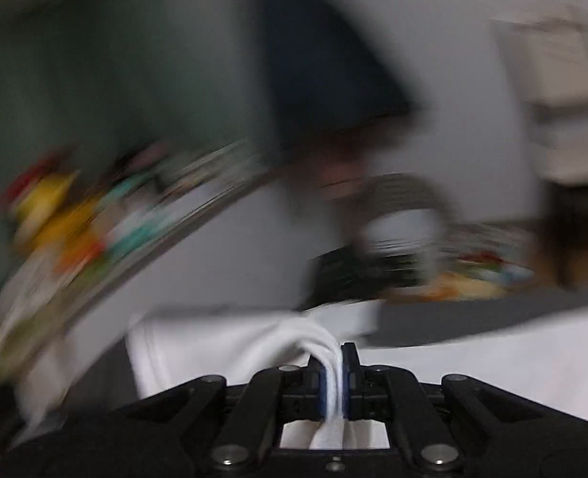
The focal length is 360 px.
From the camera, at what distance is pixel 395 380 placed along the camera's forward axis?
8.7 cm

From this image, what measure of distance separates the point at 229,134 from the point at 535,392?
4.069 ft

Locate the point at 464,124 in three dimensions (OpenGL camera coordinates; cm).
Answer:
(66.5, 47.3, -126.2)

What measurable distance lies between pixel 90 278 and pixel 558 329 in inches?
37.19

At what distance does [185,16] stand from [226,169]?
63.4 centimetres

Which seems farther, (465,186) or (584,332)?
(465,186)

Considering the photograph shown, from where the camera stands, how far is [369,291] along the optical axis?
47.95 inches

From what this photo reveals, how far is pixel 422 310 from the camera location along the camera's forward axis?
0.445m

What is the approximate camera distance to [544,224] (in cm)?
123.3

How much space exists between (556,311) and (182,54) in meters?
1.391

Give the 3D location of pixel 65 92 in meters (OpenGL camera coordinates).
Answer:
(-1.001, 0.644, -1.218)

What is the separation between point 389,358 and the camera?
0.381 meters

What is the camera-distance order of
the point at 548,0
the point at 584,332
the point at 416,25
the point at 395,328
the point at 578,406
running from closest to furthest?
the point at 578,406, the point at 584,332, the point at 395,328, the point at 548,0, the point at 416,25

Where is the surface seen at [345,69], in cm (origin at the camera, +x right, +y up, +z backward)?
(15.4, 56.4, -107.9)

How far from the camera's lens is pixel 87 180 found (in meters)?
1.152

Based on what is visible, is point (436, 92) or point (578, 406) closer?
point (578, 406)

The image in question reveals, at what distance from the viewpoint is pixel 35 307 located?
0.698 metres

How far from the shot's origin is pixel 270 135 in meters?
1.308

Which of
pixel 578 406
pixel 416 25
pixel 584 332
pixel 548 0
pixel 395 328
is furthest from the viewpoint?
pixel 416 25

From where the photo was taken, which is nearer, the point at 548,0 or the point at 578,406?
the point at 578,406

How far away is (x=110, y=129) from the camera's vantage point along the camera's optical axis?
1.429 metres

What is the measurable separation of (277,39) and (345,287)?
87.0 centimetres

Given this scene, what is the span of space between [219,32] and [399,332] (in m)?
1.212
